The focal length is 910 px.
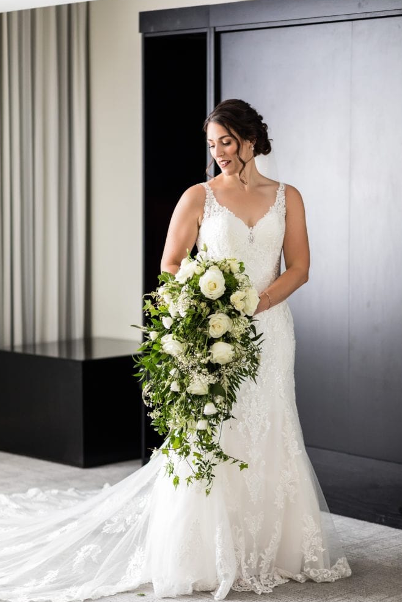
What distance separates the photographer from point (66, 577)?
3560 mm

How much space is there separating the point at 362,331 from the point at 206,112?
1.71m

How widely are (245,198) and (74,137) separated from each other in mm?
3063

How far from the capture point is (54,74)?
21.0 ft

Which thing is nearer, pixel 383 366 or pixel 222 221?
pixel 222 221

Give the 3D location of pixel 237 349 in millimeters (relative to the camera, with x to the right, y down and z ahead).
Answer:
(133, 173, 3267)

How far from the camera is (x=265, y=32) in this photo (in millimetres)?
4815

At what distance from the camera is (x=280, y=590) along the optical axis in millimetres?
3488

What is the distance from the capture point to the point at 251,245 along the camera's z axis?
3.73m

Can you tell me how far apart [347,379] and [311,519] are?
113cm

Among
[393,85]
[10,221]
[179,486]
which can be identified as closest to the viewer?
[179,486]

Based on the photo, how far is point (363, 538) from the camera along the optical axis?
167 inches

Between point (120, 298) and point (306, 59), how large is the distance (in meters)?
2.50

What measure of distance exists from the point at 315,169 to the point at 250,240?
3.69 ft

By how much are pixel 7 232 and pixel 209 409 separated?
344 centimetres

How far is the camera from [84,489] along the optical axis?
5058 millimetres

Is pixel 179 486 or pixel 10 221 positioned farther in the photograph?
pixel 10 221

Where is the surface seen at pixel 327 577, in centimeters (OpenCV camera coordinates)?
(50, 109, 358)

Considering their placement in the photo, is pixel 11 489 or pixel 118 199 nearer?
pixel 11 489

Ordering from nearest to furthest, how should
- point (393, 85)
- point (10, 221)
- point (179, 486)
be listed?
point (179, 486), point (393, 85), point (10, 221)

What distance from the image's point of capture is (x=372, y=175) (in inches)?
175

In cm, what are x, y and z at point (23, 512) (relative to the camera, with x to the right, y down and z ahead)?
(-89, 105, 452)

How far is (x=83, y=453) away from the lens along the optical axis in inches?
217
